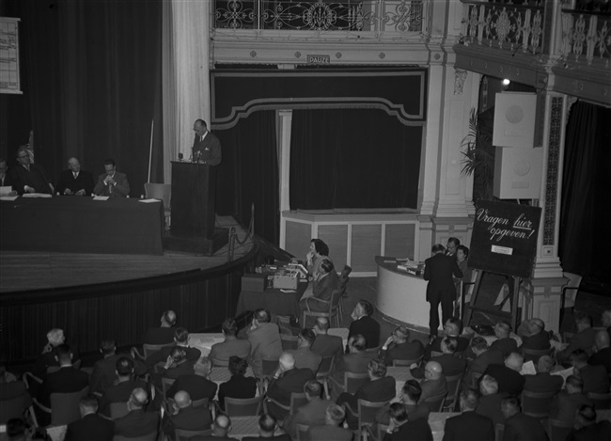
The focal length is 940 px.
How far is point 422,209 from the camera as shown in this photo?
51.8 feet

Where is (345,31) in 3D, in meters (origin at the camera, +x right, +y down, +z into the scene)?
(0.63, -2.98, 14.83)

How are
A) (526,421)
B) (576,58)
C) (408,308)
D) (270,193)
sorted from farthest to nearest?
(270,193)
(408,308)
(576,58)
(526,421)

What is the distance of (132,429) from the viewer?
745cm

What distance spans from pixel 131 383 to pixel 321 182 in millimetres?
8900

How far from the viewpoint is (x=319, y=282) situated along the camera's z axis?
12000mm

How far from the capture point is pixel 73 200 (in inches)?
471

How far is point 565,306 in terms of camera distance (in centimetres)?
1422

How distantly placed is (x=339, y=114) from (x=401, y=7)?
2.28 metres

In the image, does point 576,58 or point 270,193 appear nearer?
point 576,58

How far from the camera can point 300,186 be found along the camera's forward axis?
656 inches

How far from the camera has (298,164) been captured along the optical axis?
16.6 meters

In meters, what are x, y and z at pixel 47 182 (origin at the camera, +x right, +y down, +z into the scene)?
(-3.54, -0.52, 12.89)

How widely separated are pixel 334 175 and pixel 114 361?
8524 mm

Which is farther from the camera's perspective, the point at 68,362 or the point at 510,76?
the point at 510,76

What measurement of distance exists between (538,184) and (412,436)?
19.8 ft

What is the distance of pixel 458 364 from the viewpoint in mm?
9078

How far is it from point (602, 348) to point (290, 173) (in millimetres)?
7993

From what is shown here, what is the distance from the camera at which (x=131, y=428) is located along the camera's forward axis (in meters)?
7.45

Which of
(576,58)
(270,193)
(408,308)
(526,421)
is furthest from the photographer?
(270,193)

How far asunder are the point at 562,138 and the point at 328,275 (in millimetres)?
3542

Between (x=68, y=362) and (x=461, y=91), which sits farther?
(x=461, y=91)

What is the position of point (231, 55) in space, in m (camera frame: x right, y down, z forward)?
(-1.15, -2.57, 14.61)
